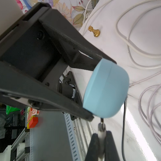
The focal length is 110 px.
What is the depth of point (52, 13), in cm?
10.2
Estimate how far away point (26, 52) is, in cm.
10.0
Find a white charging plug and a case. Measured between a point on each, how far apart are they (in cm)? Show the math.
White charging plug: at (101, 127), depth: about 8.6 cm
Case: at (106, 89), depth: about 7.2 cm
Gap across the image: about 2.9 cm
Depth gap = 8.6 - 7.2 = 1.4 cm
Total distance = sqrt(gap across the image^2 + depth gap^2) = sqrt(2.9^2 + 1.4^2) = 3.2 cm
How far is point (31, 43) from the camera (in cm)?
10.1
